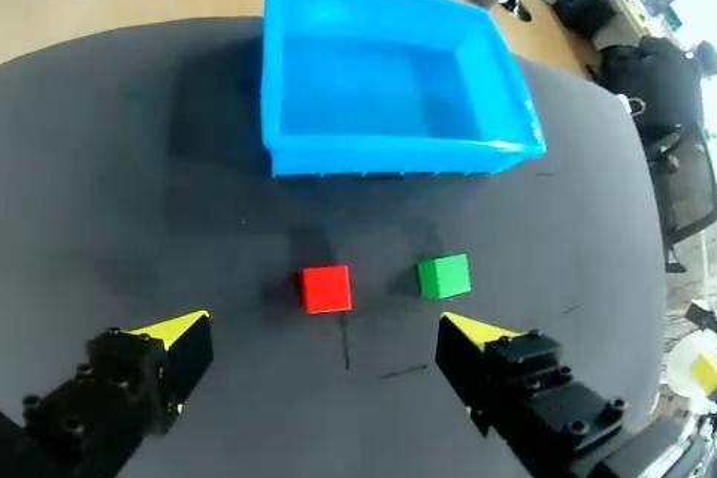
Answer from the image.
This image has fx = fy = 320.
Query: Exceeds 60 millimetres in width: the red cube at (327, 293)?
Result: No.
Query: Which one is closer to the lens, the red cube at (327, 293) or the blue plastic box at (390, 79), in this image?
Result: red cube
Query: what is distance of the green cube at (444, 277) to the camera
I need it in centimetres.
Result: 21.6
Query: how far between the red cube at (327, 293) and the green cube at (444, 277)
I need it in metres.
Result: 0.088
